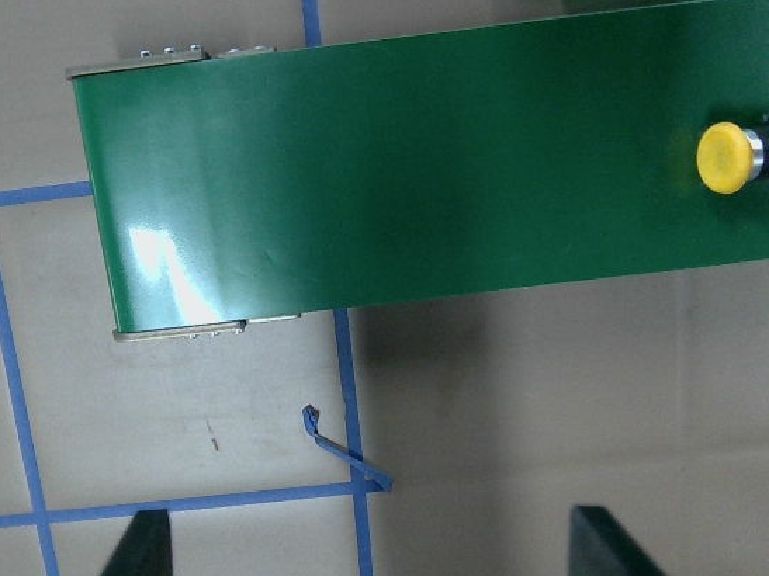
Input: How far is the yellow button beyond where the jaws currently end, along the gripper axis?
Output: Only counting the approach direction, the yellow button is forward of the fingertip plane by 203 millimeters.
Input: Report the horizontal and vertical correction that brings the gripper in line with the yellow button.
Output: Relative to where the gripper currently aims, the yellow button lies 205 millimeters right and 107 millimeters up.
